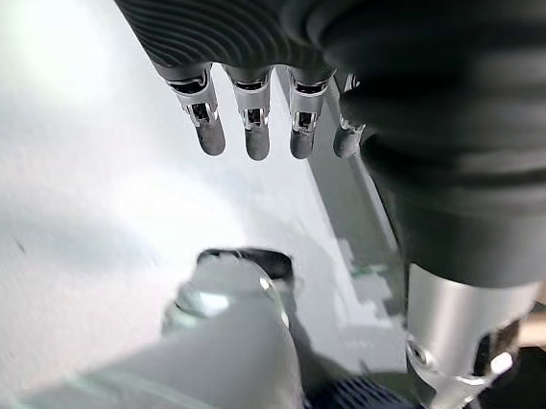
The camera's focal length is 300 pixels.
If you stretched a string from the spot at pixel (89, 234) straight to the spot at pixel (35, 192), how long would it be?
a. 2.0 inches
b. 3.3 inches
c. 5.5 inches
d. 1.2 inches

c

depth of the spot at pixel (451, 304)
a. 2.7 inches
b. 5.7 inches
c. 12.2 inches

a

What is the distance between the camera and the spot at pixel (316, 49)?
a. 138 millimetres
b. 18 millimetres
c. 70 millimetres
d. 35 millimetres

c

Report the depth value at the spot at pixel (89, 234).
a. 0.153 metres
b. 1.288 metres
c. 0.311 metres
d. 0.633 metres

d

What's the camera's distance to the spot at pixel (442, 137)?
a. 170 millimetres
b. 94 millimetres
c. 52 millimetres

c

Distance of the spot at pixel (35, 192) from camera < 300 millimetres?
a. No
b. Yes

a

